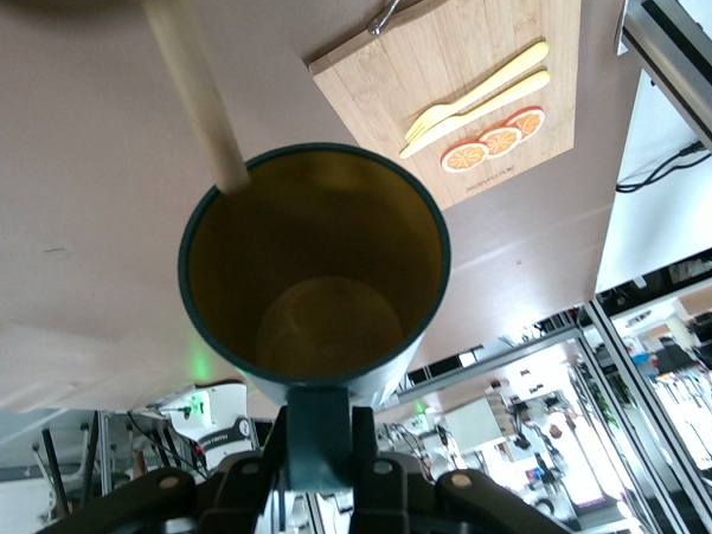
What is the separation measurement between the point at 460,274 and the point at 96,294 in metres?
0.67

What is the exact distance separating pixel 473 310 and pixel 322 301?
42.56 inches

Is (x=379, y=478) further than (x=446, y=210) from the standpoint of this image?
No

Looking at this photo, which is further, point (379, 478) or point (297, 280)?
point (297, 280)

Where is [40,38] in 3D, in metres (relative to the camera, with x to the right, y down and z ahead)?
(-0.221, -0.160, 0.322)

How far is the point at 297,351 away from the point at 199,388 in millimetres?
999

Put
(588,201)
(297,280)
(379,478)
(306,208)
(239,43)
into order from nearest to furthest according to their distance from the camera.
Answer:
(379,478), (306,208), (297,280), (239,43), (588,201)

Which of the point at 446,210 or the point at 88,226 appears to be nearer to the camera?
the point at 88,226

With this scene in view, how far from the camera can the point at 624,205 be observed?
907mm

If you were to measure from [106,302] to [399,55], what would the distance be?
1.701 ft

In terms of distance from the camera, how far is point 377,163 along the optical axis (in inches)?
5.84

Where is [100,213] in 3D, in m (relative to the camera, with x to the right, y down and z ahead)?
(-0.275, -0.057, 0.490)

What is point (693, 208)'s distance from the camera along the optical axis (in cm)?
104.6

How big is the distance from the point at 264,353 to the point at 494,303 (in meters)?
1.11

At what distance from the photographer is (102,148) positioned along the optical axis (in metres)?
0.42

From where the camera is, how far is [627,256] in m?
1.22

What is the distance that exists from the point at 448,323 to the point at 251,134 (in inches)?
36.66

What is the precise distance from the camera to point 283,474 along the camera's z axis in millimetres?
126

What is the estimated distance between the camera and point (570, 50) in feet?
1.53

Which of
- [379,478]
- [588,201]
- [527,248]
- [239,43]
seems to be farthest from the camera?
[527,248]

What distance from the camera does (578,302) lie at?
1.51 m

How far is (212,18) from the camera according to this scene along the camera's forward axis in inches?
13.62

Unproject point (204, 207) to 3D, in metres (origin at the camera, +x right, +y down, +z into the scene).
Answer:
(-0.046, -0.018, 0.140)
